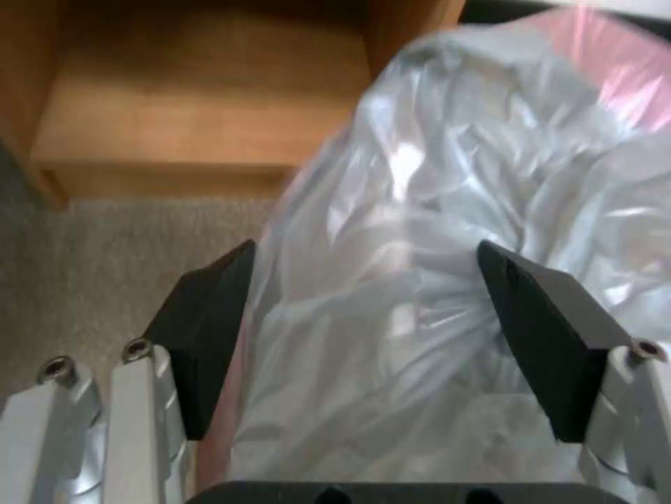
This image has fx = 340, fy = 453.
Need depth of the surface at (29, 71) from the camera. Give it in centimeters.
33.6 cm
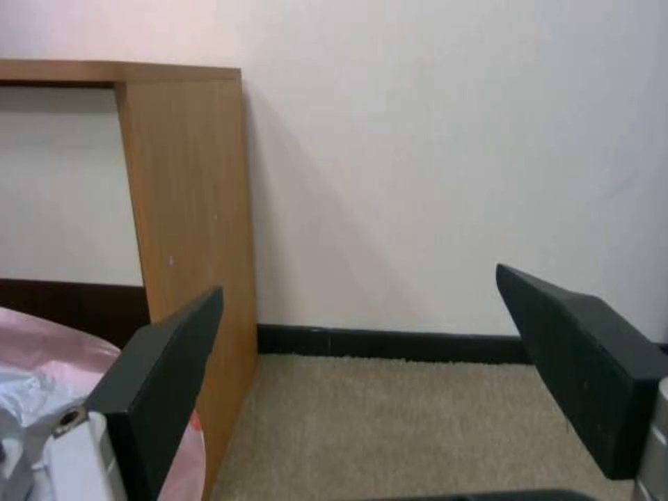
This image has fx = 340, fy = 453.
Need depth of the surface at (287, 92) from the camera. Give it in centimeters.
60.5 cm
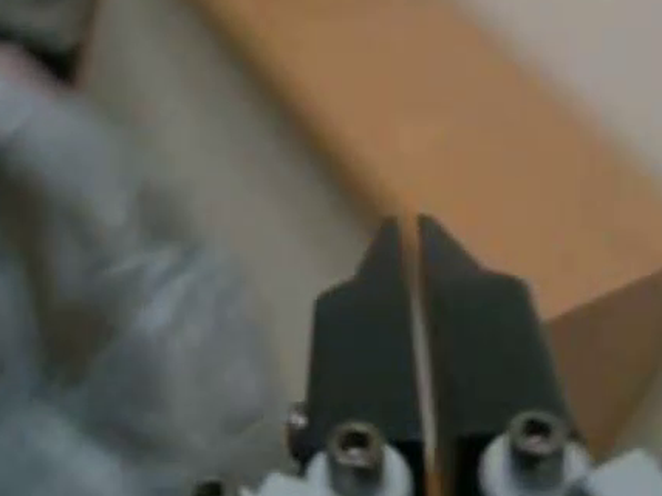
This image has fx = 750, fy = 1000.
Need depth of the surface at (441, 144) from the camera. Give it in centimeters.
45.4 cm
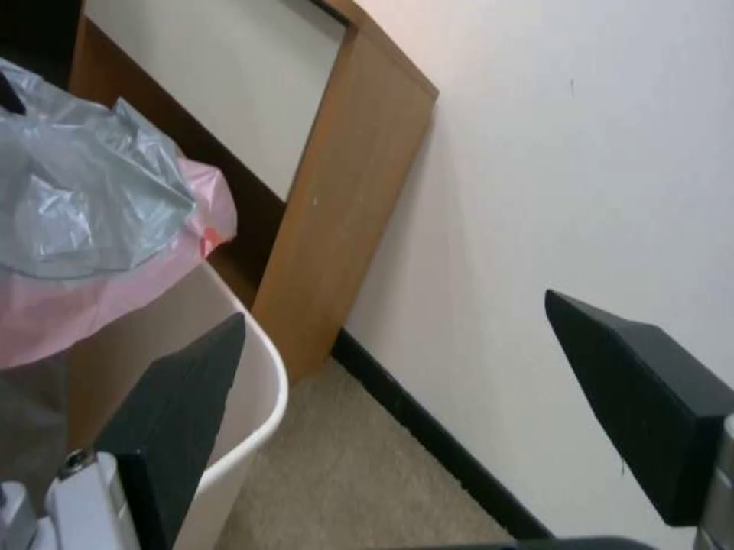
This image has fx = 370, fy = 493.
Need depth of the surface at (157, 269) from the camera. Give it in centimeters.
21.6 cm
